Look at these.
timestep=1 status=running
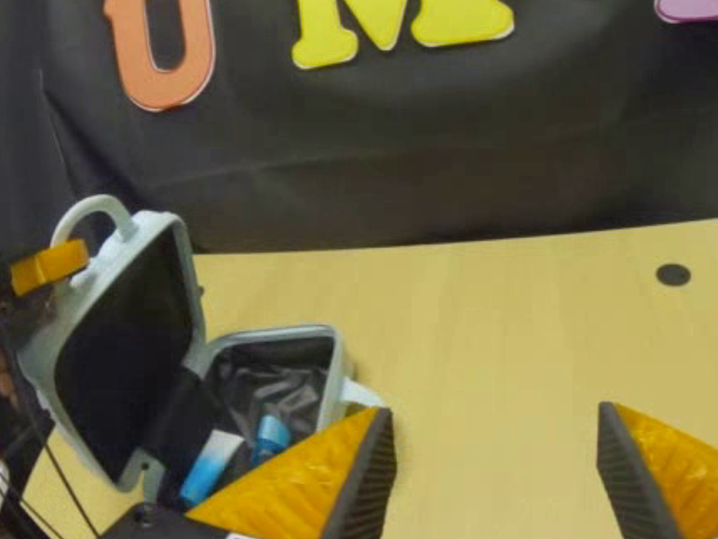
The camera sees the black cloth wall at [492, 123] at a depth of seventy-five centimetres.
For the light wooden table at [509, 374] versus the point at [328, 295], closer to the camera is the light wooden table at [509, 374].
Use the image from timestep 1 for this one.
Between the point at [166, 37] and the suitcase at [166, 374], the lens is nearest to the suitcase at [166, 374].
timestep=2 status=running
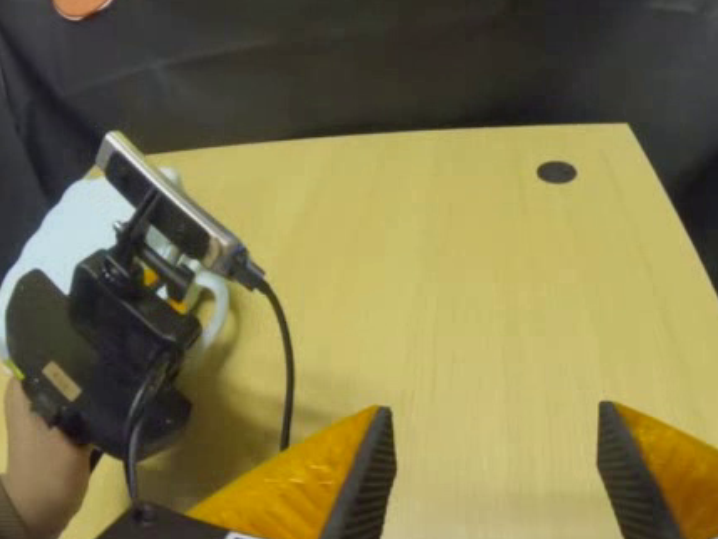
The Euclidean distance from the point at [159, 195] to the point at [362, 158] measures fifty-five centimetres.
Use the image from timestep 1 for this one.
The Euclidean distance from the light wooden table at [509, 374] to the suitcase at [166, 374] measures forty-two centimetres.
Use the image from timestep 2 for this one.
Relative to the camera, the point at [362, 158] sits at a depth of eighty centimetres.
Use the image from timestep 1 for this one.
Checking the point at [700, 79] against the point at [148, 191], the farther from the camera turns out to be the point at [148, 191].
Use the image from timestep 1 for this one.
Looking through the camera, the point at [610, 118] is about seventy centimetres away.
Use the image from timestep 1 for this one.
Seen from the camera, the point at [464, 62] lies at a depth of seventy centimetres.
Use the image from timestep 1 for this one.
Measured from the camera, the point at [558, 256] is eighty centimetres away.
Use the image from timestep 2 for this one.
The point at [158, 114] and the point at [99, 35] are twenty-two centimetres apart.
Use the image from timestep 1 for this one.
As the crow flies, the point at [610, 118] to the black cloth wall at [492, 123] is eighteen centimetres.
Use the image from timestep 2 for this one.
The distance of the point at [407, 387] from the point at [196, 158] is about sixty-five centimetres.
